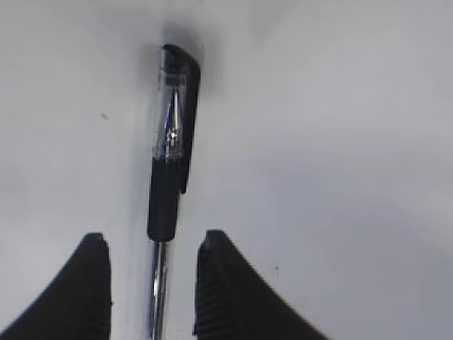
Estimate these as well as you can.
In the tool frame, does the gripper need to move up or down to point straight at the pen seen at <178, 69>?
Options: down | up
up
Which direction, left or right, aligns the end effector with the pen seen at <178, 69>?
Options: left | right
right
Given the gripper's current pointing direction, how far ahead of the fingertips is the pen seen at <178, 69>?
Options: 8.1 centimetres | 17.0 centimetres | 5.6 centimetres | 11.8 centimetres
5.6 centimetres
